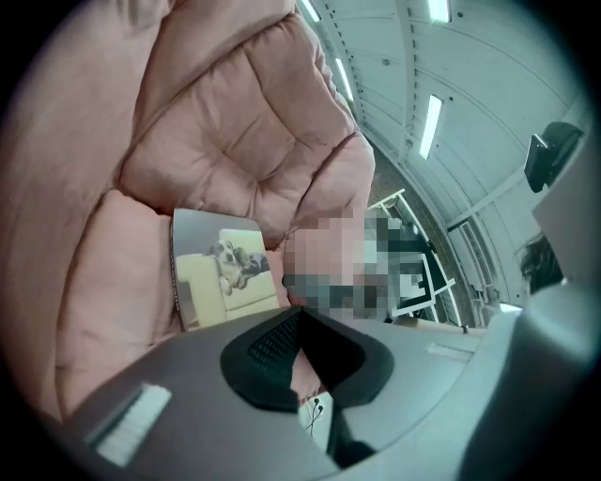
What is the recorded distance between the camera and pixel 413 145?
2110 millimetres

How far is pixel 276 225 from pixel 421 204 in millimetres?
4034

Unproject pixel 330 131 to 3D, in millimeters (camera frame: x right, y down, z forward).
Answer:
(80, -284, 318)

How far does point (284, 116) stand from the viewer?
0.256m

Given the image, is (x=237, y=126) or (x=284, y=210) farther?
(x=284, y=210)

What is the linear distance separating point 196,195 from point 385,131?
16.046 ft

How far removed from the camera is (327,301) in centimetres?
16.3

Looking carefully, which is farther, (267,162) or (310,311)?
(267,162)

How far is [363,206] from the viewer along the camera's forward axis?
0.404m

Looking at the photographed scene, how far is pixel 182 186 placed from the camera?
176 millimetres

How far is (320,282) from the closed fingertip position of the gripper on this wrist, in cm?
6.4

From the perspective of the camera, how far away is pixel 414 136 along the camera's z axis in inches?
85.54

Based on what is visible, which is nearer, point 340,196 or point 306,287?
point 306,287

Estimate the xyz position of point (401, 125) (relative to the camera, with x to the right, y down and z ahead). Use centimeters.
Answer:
(235.4, -261.9, 232.8)

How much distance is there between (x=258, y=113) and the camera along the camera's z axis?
0.711 feet

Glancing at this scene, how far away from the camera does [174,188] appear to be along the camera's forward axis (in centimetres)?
16.5

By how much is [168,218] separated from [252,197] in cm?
16.8

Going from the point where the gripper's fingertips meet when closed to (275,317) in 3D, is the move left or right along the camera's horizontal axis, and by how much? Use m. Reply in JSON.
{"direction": "left", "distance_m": 0.025}

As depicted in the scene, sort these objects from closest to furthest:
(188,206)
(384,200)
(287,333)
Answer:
1. (287,333)
2. (188,206)
3. (384,200)

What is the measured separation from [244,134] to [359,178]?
332 millimetres

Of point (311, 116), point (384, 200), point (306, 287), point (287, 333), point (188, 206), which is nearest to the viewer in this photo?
point (287, 333)

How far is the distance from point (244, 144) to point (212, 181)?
9.6cm

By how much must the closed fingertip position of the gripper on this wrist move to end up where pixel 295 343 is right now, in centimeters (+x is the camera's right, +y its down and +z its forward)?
(-1.1, 2.9, -1.4)

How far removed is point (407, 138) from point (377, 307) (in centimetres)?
373.4

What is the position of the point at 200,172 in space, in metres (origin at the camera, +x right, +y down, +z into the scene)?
(-0.164, -0.109, 0.194)

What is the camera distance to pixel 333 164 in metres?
0.383

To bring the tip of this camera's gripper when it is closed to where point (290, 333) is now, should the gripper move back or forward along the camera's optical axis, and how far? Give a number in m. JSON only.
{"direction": "back", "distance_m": 0.019}
